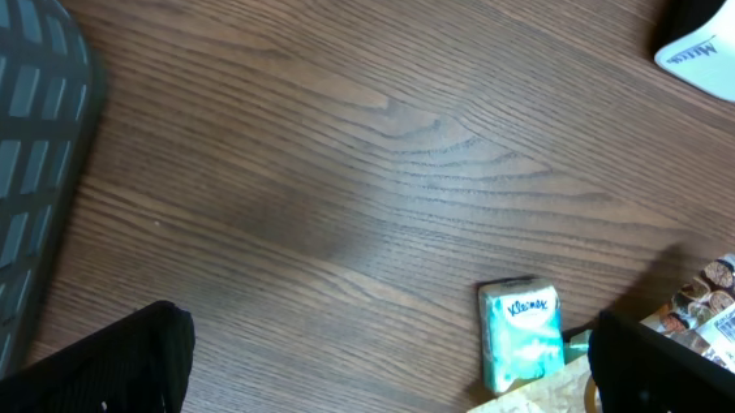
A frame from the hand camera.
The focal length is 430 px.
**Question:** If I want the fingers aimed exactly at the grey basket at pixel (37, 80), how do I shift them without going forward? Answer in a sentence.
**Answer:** Go 0.153 m to the left and 0.031 m up.

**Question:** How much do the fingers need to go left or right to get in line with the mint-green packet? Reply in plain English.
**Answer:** 0.091 m to the right to line up with the mint-green packet.

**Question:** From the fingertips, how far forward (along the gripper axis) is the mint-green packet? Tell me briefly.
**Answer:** Roughly 0.151 m.

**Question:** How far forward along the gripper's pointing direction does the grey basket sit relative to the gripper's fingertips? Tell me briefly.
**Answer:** Still 0.113 m.

